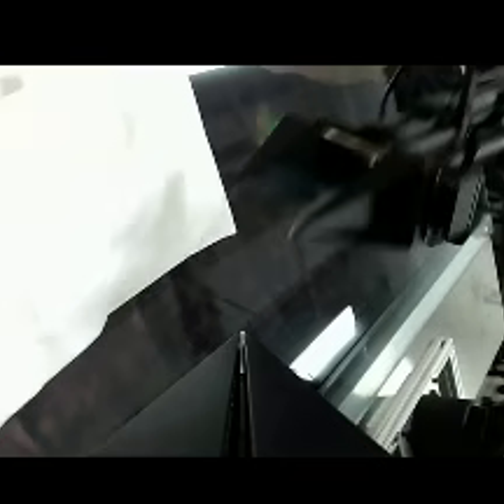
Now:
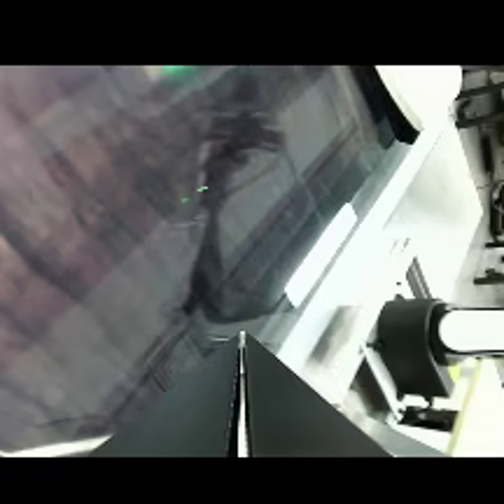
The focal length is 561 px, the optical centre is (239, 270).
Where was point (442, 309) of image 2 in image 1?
[478, 410]
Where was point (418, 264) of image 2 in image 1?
[450, 367]
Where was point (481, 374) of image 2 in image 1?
out of view
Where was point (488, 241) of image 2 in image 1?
[488, 368]
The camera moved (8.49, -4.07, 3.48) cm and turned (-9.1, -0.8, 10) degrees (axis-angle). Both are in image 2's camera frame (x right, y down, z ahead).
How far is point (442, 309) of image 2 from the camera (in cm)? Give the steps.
In image 1: (478, 410)
Lens distortion: small
Corrected for the turn = (478, 410) rotated by (9.1, 0.8, -10) degrees = (495, 276)
Parallax in x = 495 - 442 = 53 px
Pixels from centre = 495 - 239 = 256 px
Depth = (focal length · move right - pixels from centre · move ahead) / parallax = (561 · 8.49 - 256 · 3.48) / 53 = (4762.89 - 890.88) / 53 = 3872.01 / 53 = 73.1 cm
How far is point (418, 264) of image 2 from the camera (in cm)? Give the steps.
In image 1: (450, 367)
Lens distortion: small
Corrected for the turn = (450, 367) rotated by (9.1, 0.8, -10) degrees = (463, 239)
Parallax in x = 463 - 418 = 45 px
Pixels from centre = 463 - 239 = 224 px
Depth = (focal length · move right - pixels from centre · move ahead) / parallax = (561 · 8.49 - 224 · 3.48) / 45 = (4762.89 - 779.52) / 45 = 3983.37 / 45 = 88.5 cm
